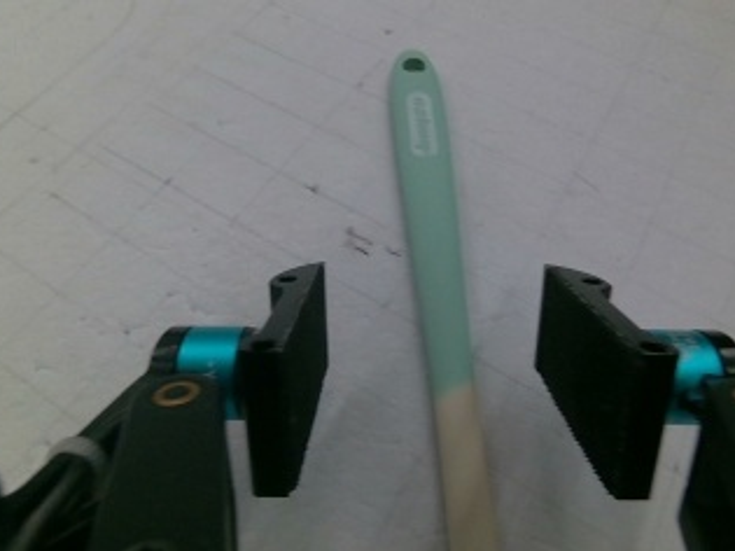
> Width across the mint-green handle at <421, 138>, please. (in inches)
0.5 inches.
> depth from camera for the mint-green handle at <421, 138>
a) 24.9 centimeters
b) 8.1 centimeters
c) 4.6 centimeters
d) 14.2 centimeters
d
